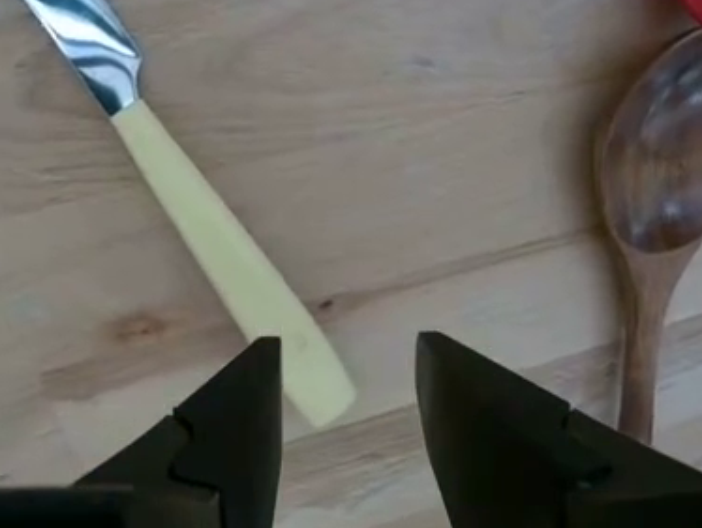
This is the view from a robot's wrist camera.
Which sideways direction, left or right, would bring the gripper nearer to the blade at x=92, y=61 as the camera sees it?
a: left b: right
a

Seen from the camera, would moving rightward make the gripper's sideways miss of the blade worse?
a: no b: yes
b

